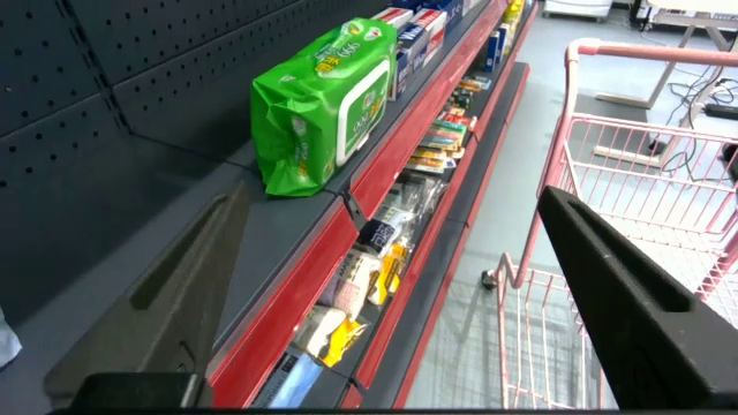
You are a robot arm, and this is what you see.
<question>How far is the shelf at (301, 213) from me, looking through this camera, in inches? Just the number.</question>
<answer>13</answer>
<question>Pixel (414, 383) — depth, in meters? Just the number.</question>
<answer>1.15</answer>
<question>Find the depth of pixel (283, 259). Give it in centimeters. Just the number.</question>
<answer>30</answer>
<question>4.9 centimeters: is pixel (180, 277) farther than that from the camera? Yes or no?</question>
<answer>Yes.</answer>
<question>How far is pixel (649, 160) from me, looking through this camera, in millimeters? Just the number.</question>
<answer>1901</answer>
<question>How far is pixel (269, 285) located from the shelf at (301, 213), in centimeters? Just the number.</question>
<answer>8</answer>
